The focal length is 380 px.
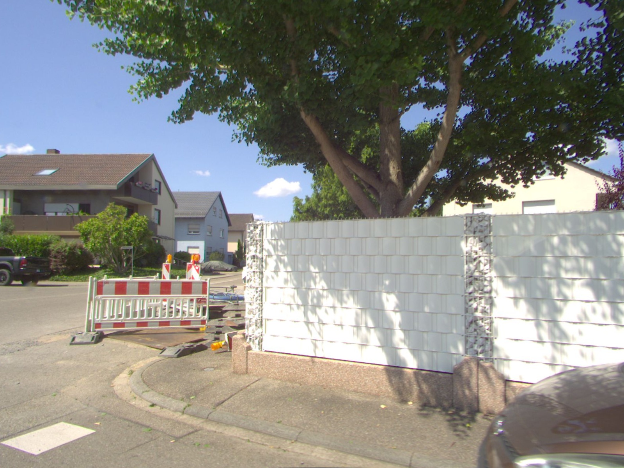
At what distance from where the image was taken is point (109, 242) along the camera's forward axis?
1056 inches

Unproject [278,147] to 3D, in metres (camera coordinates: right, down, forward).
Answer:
(-0.42, -1.03, 4.79)

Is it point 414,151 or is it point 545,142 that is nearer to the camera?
point 545,142

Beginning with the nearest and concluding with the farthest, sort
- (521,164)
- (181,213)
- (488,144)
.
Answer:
(488,144), (521,164), (181,213)

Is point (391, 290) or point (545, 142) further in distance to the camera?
point (545, 142)

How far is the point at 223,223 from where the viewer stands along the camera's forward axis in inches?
2284

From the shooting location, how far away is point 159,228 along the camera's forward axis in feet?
123

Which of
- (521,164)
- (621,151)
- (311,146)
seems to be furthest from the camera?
(621,151)

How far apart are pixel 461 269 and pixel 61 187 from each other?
34035mm

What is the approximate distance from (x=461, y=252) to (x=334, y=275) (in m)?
1.47

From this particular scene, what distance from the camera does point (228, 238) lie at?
232 feet

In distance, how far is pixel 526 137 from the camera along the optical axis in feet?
19.0

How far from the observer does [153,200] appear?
35.1 meters

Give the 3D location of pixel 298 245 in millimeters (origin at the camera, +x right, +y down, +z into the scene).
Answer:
(-175, 146, 4888)

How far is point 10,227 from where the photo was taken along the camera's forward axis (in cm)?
2670

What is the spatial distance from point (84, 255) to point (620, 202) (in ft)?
94.4

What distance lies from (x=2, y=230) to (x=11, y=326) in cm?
2355

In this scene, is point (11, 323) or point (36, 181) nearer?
point (11, 323)

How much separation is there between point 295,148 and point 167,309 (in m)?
6.96

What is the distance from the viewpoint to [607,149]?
5.06m

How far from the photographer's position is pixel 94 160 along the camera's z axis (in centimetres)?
3484

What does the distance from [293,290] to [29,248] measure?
1028 inches

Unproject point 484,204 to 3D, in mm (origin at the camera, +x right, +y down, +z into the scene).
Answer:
(3294, -547, 7238)
